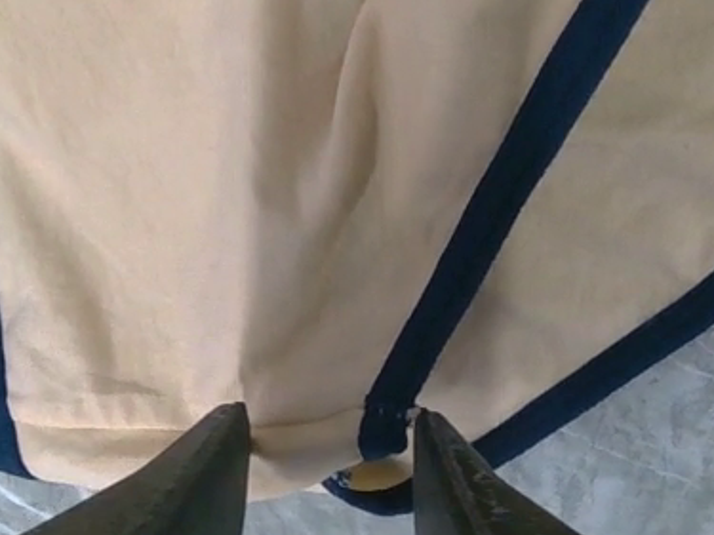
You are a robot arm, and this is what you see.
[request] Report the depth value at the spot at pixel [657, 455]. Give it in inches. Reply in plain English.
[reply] Looks like 6.4 inches.
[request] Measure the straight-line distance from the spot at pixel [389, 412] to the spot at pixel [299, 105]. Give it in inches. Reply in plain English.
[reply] That's roughly 2.3 inches.
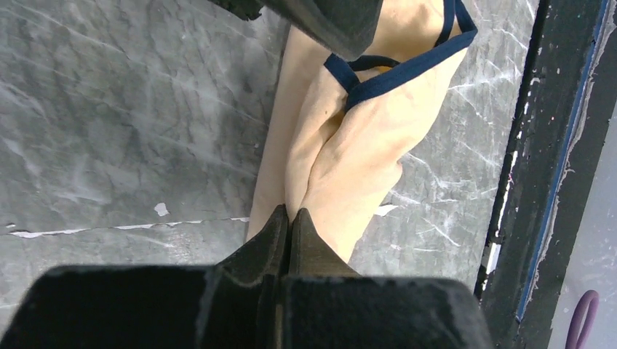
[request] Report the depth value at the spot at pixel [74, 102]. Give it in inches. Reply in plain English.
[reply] Looks like 5.5 inches.
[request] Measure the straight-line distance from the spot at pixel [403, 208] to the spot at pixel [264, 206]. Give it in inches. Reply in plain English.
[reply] That's roughly 4.3 inches.
